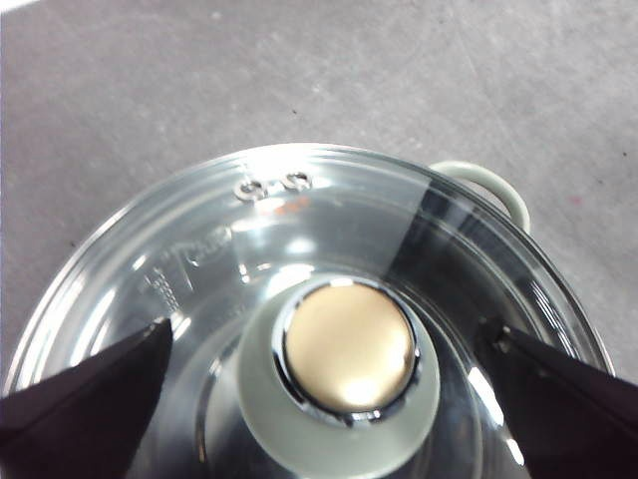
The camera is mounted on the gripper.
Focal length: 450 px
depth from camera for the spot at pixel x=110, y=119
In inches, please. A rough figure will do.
16 in or so.
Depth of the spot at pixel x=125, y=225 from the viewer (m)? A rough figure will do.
The camera is 0.21 m from the spot at pixel x=125, y=225.
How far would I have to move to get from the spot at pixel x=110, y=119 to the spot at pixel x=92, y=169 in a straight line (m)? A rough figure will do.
Approximately 0.06 m.
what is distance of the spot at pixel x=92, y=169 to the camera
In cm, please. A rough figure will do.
That's 39 cm.
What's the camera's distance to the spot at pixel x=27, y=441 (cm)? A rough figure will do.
That's 8 cm.
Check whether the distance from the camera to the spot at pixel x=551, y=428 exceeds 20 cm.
No
